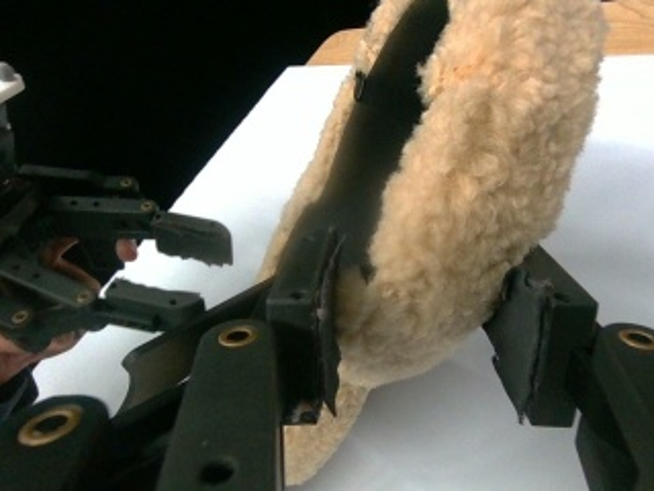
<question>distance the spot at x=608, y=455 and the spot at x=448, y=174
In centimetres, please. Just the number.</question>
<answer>5.1</answer>
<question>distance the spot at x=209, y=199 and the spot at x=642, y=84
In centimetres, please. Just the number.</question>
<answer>40.4</answer>
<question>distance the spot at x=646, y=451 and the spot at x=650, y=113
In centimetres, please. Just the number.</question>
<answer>27.8</answer>
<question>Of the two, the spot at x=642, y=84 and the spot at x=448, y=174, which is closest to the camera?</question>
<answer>spot at x=448, y=174</answer>
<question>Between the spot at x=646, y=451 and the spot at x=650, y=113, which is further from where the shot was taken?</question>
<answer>spot at x=650, y=113</answer>
